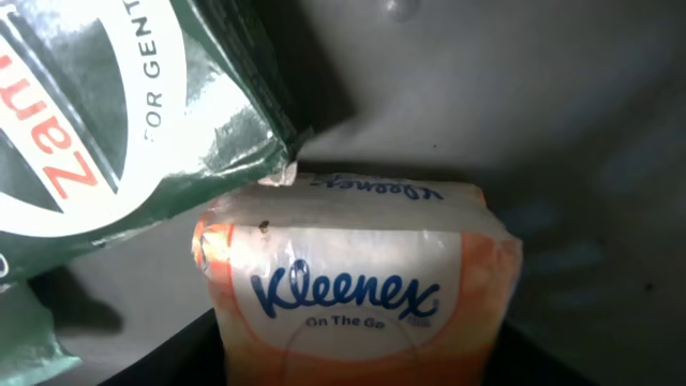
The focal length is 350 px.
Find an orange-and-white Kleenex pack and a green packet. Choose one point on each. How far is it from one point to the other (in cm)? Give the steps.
Orange-and-white Kleenex pack: at (360, 266), depth ≈ 5.6 cm
Green packet: at (151, 118), depth ≈ 4.8 cm
Offset in the image plane ≈ 3.6 cm
Depth offset = 5.6 - 4.8 = 0.8 cm
Straight-line distance = sqrt(offset in the image plane^2 + depth offset^2) = sqrt(3.6^2 + 0.8^2) = 3.7 cm
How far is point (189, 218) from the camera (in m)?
0.081
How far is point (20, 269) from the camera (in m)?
0.060
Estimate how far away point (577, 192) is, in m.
0.076
